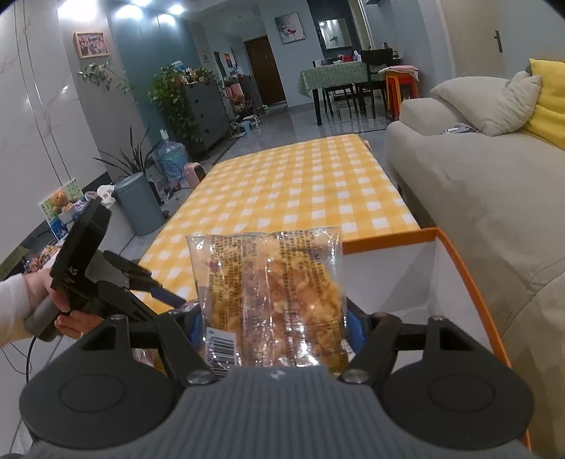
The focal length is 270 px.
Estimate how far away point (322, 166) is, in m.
0.722
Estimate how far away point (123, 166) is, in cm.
191.5
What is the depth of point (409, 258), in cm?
23.4
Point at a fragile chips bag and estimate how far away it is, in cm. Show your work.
Pixel: (268, 293)
Endpoints: (202, 307), (344, 300)
Size in the image = sqrt((344 - 202)^2 + (307 - 300)^2) = 142 px
Physical size ≈ 6.7 cm
Distance from the camera = focal length * physical size / size in the image = 270 * 6.7 / 142 = 12.7 cm
